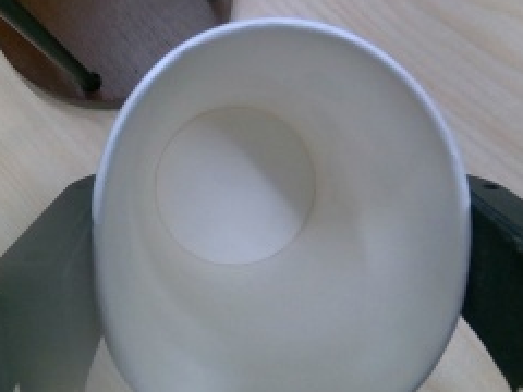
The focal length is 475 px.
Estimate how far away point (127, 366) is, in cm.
7.3
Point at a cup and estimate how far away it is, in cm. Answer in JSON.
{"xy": [279, 227], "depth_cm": 15.0}
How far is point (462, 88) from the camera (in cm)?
20.1
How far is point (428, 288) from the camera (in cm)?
8.7
